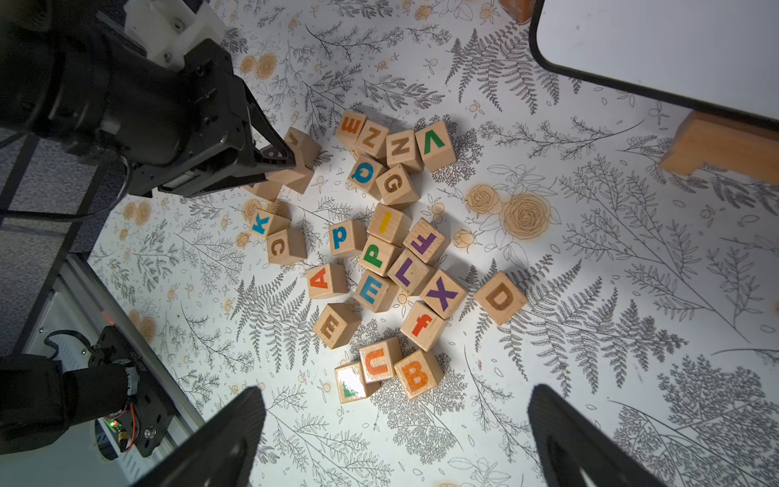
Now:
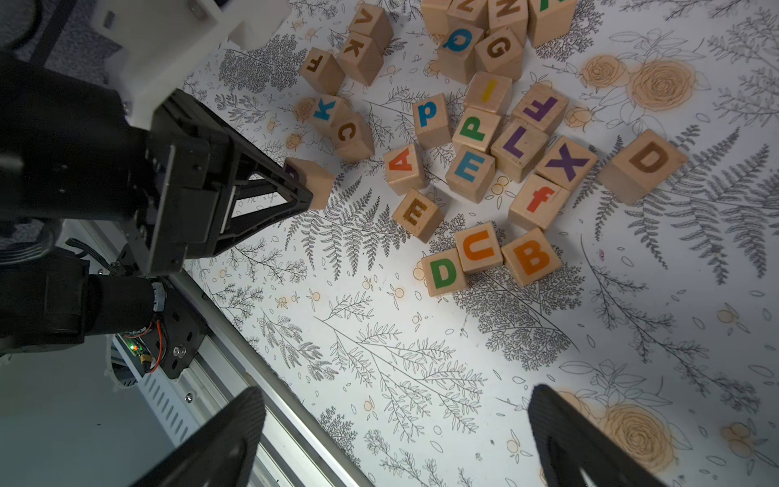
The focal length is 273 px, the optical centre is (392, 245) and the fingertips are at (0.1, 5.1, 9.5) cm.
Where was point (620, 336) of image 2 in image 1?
[492, 438]
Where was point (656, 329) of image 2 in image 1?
[519, 433]
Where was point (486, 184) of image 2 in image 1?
[388, 300]
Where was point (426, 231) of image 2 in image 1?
[342, 339]
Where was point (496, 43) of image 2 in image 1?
[391, 179]
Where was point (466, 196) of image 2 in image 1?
[372, 310]
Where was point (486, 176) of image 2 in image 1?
[384, 298]
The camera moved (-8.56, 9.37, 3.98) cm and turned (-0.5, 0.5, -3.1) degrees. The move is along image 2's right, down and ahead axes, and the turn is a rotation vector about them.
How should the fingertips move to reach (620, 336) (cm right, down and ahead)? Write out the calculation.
In image 1: (492, 438)
Lens distortion: small
Corrected for the turn = (492, 438) rotated by (0.5, -0.5, 3.1) degrees = (478, 439)
Disparity in x = 478 − 620 = -142 px
Pixels from centre = 478 − 392 = 86 px
Depth = (focal length × move right − pixels from centre × move ahead) ÷ disparity = (273 × (-8.56) − 86 × 3.98) ÷ (-142) = (-2336.88 − 342.28) ÷ (-142) = -2679.16 ÷ (-142) = 18.9 cm
Right of the camera ≈ 15.8 cm
Down from the camera ≈ 5.9 cm
From the fingertips = (right, down, depth) − fingertips = (15.8, 5.9, 18.9) − (0.1, 5.1, 9.5) = (15.7, 0.8, 9.4) cm
Between the fingers? no
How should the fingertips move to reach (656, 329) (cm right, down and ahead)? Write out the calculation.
In image 1: (519, 433)
Lens distortion: small
Corrected for the turn = (519, 433) rotated by (0.5, -0.5, 3.1) degrees = (505, 435)
Disparity in x = 505 − 656 = -151 px
Pixels from centre = 505 − 392 = 113 px
Depth = (focal length × move right − pixels from centre × move ahead) ÷ disparity = (273 × (-8.56) − 113 × 3.98) ÷ (-151) = (-2336.88 − 449.74) ÷ (-151) = -2786.62 ÷ (-151) = 18.5 cm
Right of the camera ≈ 17.9 cm
Down from the camera ≈ 5.3 cm
From the fingertips = (right, down, depth) − fingertips = (17.9, 5.3, 18.5) − (0.1, 5.1, 9.5) = (17.8, 0.2, 9.0) cm
Between the fingers? no
